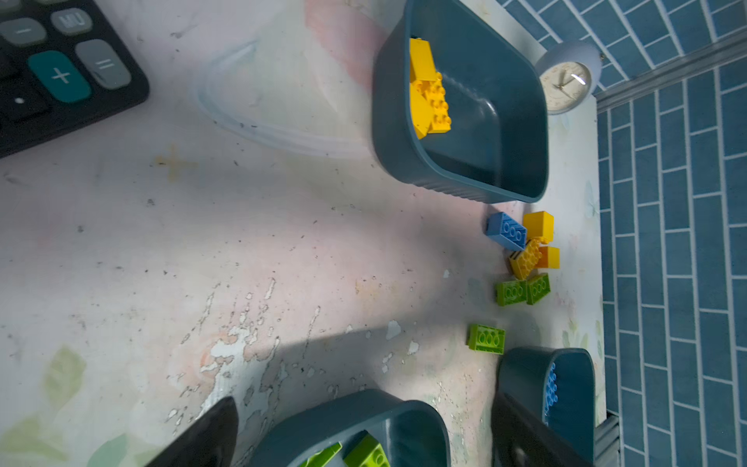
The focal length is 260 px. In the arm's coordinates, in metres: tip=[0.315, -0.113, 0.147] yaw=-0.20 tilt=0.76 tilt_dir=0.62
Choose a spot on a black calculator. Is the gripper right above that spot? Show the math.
Black calculator: pixel (60, 73)
Where the gripper would land: (266, 331)
Gap right in the picture ~ -0.115 m
Gap up in the picture ~ 0.148 m
Picture right, in the arm's axes = (cos(yaw), sin(yaw)) = (cos(-0.20), sin(-0.20)) = (0.980, -0.199)
Picture up, in the arm's axes = (-sin(yaw), cos(yaw)) = (0.199, 0.980)
Move = gap right * picture right + gap up * picture up = -0.115 * (0.980, -0.199) + 0.148 * (0.199, 0.980) = (-0.083, 0.168) m
Goal = tip + move = (0.315, -0.113) + (-0.083, 0.168) = (0.232, 0.055) m
Distance to move = sqrt((-0.083)**2 + 0.168**2) = 0.187 m
Lined up (within 0.02 m)? 0.187 >= 0.02, so no
